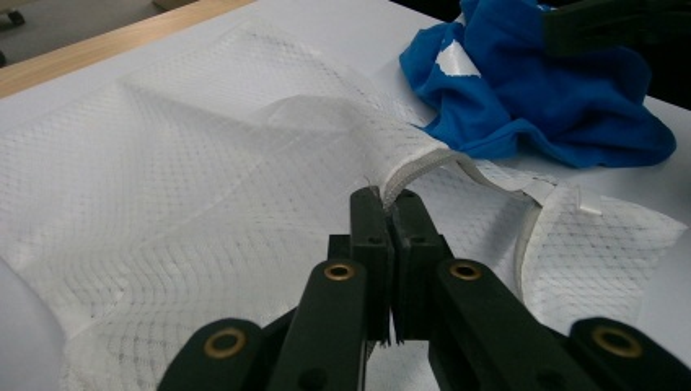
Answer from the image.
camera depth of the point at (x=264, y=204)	0.224 m
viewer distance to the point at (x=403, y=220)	0.088 m
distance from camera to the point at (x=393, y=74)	0.319 m
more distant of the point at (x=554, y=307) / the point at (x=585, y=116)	the point at (x=585, y=116)
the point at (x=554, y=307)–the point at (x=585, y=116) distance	0.131 m
